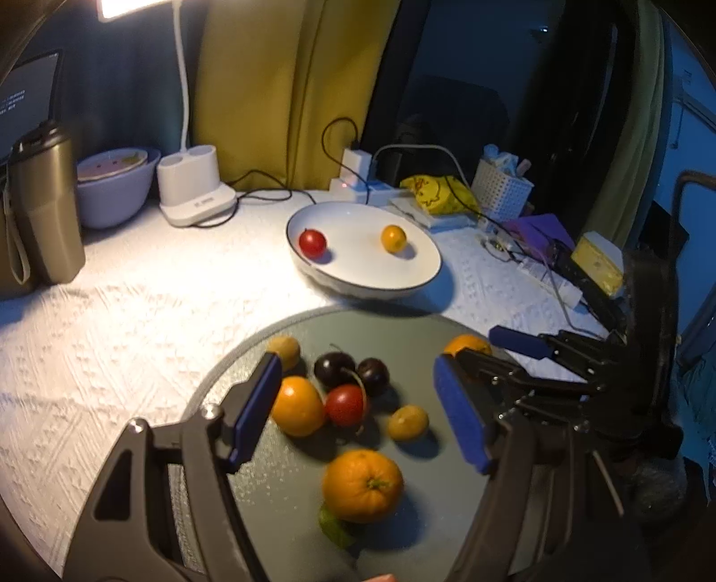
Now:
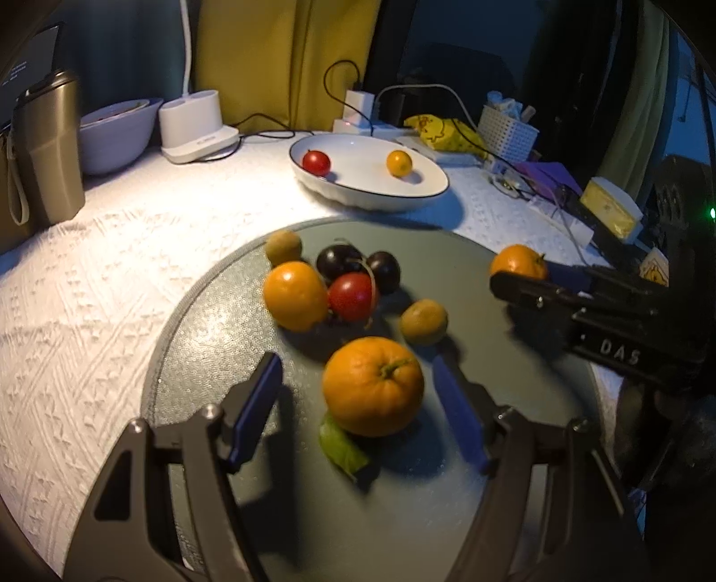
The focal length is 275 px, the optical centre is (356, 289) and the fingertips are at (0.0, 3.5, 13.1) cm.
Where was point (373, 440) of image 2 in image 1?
[362, 525]
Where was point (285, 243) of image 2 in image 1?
[285, 351]
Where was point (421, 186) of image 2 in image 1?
[414, 263]
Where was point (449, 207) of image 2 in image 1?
[440, 286]
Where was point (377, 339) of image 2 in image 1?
[367, 454]
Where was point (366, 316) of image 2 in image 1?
[358, 424]
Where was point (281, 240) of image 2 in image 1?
[281, 349]
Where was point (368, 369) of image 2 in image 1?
[358, 483]
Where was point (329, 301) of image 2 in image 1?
[325, 410]
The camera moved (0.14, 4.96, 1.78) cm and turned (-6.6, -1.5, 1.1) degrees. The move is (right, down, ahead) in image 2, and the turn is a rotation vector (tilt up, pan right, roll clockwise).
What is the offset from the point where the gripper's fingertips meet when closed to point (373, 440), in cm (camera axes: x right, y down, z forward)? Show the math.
Match in image 1: (362, 525)
Lens distortion: too large to triangulate
Depth by eye ≈ 11.4 cm
Right of the camera ≈ 0.8 cm
Down from the camera ≈ 7.0 cm
Offset = (right, down, depth) - fingertips = (0.8, 7.0, 11.4) - (0.0, 3.5, 13.1) = (0.8, 3.5, -1.7) cm
Would closing now pinch that exact spot? no
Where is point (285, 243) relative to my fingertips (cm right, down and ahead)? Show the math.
Match in image 1: (285, 351)
Lens distortion: small
With the camera's turn undone = (285, 351) rotated by (6.6, 1.5, -1.1) degrees = (295, 319)
Parallax in y = 319 - 243 = 76 px
Pixels from centre = 319 - 289 = 30 px
Depth = (focal length × move down - pixels from centre × move ahead) / parallax = (275 × 4.96 - 30 × 1.78) / 76 = (1364 - 53.4) / 76 = 1310.6 / 76 = 17.2 cm
Right of the camera ≈ -4.6 cm
Down from the camera ≈ -3.0 cm
Offset = (right, down, depth) - fingertips = (-4.6, -3.0, 17.2) - (0.0, 3.5, 13.1) = (-4.6, -6.5, 4.1) cm
Would closing now pinch that exact spot? no
